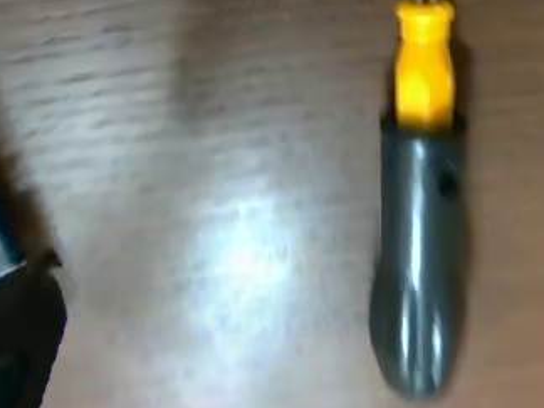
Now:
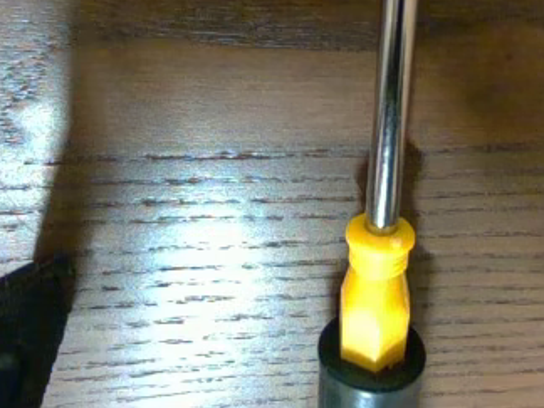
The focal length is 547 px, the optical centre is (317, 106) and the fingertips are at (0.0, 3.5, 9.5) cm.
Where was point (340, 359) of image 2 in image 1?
[397, 123]
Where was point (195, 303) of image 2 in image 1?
[274, 105]
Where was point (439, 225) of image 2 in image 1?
[474, 18]
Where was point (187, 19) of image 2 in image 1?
out of view
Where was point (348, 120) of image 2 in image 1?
out of view
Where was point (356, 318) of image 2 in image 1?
[409, 79]
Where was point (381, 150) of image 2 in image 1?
out of view
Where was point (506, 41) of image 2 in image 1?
out of view
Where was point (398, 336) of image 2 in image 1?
[445, 98]
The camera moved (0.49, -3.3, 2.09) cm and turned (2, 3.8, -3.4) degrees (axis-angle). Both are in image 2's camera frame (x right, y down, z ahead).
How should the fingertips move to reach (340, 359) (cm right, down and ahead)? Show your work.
In image 1: (397, 123)
Lens distortion: small
With the camera's turn undone = (397, 123) rotated by (-2, -3.8, 3.4) degrees = (359, 146)
Shift in y = 146 − 359 = -213 px
Pixels from centre = 146 − 106 = 40 px
Depth = (focal length × move down − pixels from centre × move ahead) / shift = (547 × (-3.3) − 40 × 2.09) / (-213) = (-1805.1 − 83.6) / (-213) = -1888.7 / (-213) = 8.9 cm
Right of the camera = (x − centre x) × depth / focal length = (340 − 317) × 8.9 / 547 = 0.4 cm
Down from the camera = (y − centre y) × depth / focal length = (359 − 106) × 8.9 / 547 = 4.1 cm
Offset = (right, down, depth) − fingertips = (0.4, 4.1, 8.9) − (0.0, 3.5, 9.5) = (0.4, 0.6, -0.6) cm
Would closing now pinch that exact spot? yes
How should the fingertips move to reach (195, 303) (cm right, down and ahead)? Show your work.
In image 1: (274, 105)
Lens distortion: small
With the camera's turn undone = (274, 105) rotated by (-2, -3.8, 3.4) degrees = (237, 121)
Shift in y = 121 − 303 = -182 px
Pixels from centre = 121 − 106 = 15 px
Depth = (focal length × move down − pixels from centre × move ahead) / shift = (547 × (-3.3) − 15 × 2.09) / (-182) = (-1805.1 − 31.35) / (-182) = -1836.45 / (-182) = 10.1 cm
Right of the camera = (x − centre x) × depth / focal length = (195 − 317) × 10.1 / 547 = -2.3 cm
Down from the camera = (y − centre y) × depth / focal length = (303 − 106) × 10.1 / 547 = 3.6 cm
Offset = (right, down, depth) − fingertips = (-2.3, 3.6, 10.1) − (0.0, 3.5, 9.5) = (-2.3, 0.1, 0.6) cm
Would closing now pinch that exact spot? maybe
